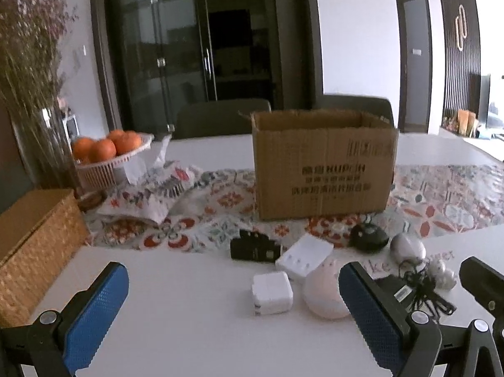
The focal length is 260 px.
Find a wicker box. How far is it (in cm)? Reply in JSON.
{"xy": [20, 254], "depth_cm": 25.6}
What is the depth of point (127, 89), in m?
1.73
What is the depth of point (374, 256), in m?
0.32
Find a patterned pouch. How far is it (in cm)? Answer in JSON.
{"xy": [153, 196], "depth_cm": 43.0}
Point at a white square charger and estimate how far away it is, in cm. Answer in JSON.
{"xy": [272, 293], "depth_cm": 25.8}
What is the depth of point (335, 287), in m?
0.25
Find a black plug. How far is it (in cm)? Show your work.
Location: (255, 246)
Edges: (229, 243), (281, 248)
Apparent size = √((281 - 229)² + (248 - 243)²) = 52 px
True size ≈ 6.9 cm
Depth = focal length × true size / apparent size = 260 × 6.9 / 52 = 34.5 cm
